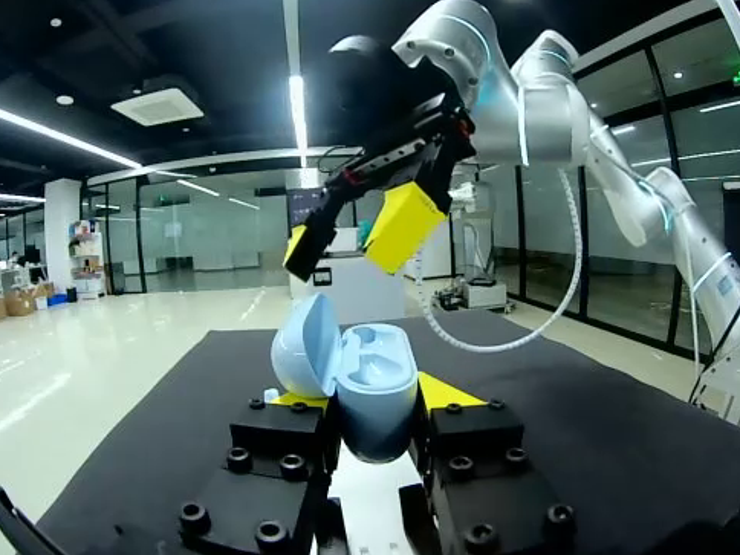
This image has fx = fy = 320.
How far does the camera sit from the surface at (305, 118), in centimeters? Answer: The camera is 382.8 cm from the surface at (305, 118).
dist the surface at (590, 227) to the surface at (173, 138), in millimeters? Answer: 5653 mm or so.
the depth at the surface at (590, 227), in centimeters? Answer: 236.2 cm.
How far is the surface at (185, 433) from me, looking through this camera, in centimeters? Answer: Somewhere near 29.5 cm.
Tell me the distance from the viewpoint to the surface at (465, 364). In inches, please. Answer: Approximately 18.5 in.
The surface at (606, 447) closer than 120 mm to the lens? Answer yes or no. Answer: No
